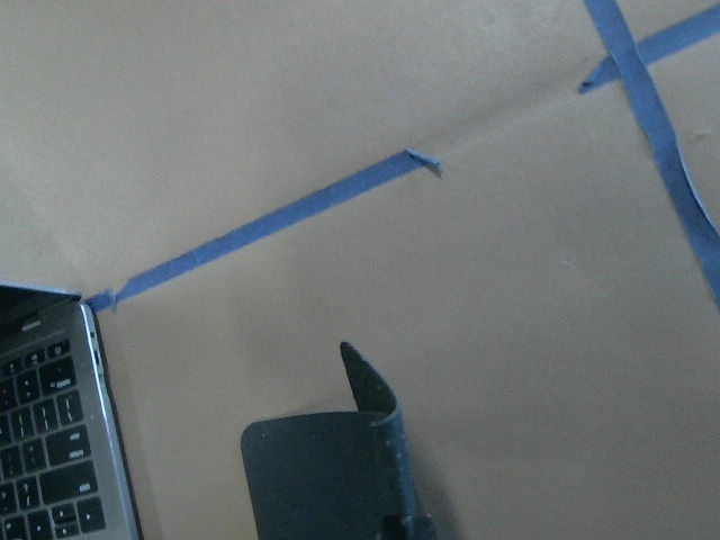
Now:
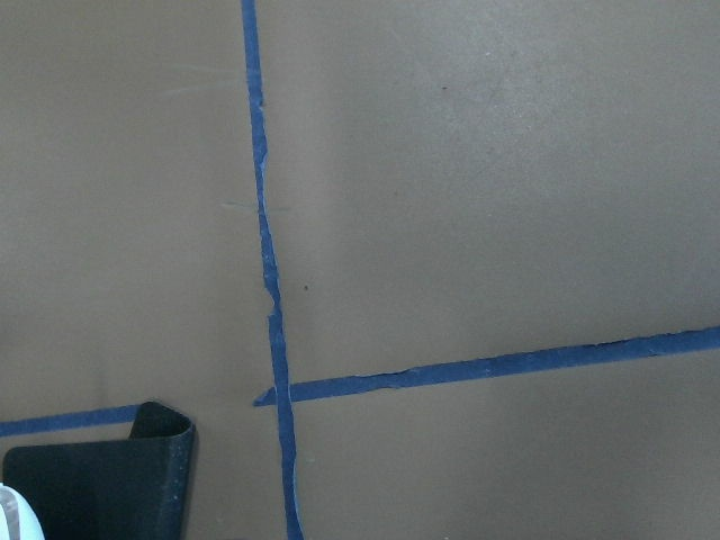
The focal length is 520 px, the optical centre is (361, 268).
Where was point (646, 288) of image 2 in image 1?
out of view
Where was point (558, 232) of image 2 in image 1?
out of view
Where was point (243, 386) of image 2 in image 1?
[553, 79]
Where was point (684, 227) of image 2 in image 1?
out of view
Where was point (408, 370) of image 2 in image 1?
out of view
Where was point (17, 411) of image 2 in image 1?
[216, 229]
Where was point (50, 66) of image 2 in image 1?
out of view
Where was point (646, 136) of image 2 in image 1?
out of view
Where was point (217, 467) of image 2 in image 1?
[541, 199]
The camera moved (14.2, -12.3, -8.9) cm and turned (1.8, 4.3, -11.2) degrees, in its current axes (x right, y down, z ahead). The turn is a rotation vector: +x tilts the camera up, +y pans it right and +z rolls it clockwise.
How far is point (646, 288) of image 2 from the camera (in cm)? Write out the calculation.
Match in image 1: out of view, so can't triangulate
Depth ≈ 25.3 cm
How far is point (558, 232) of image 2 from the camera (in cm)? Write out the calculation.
Match in image 1: out of view, so can't triangulate
Depth ≈ 26.8 cm
